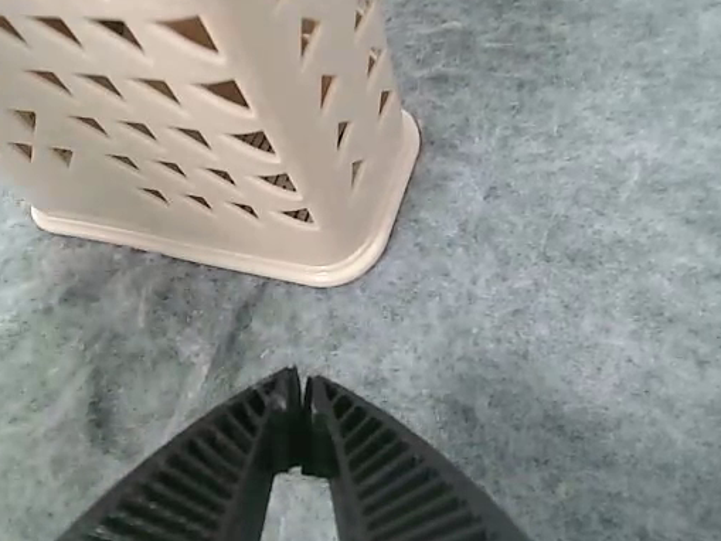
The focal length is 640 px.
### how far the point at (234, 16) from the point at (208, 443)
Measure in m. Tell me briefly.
Straight line: 0.08m.

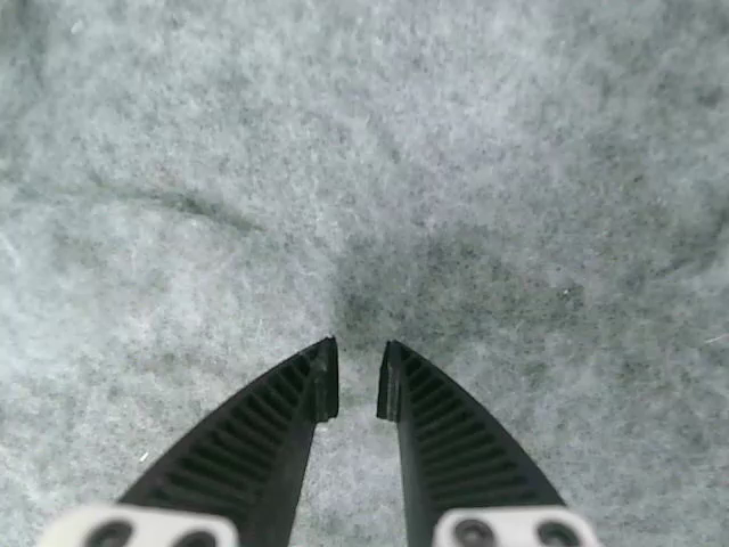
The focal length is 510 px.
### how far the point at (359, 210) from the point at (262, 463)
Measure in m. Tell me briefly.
Straight line: 0.06m.

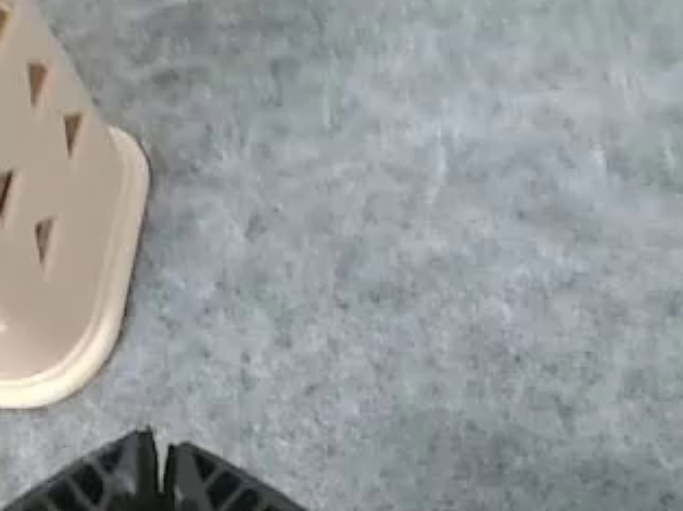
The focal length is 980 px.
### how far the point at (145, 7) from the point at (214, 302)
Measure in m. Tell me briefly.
Straight line: 0.10m.

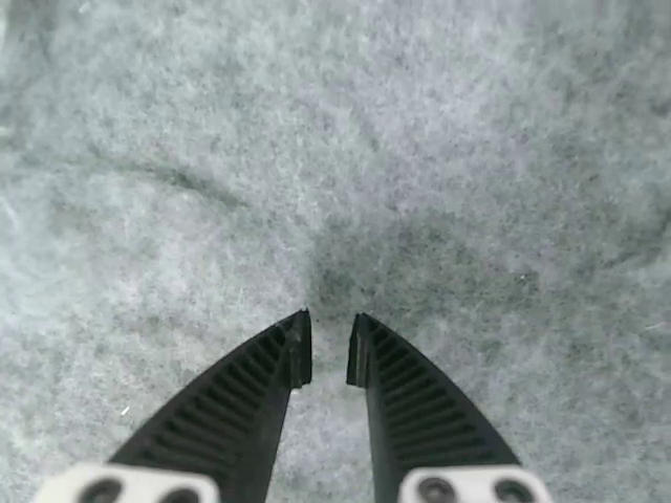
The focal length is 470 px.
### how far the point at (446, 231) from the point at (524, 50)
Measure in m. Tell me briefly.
Straight line: 0.05m.

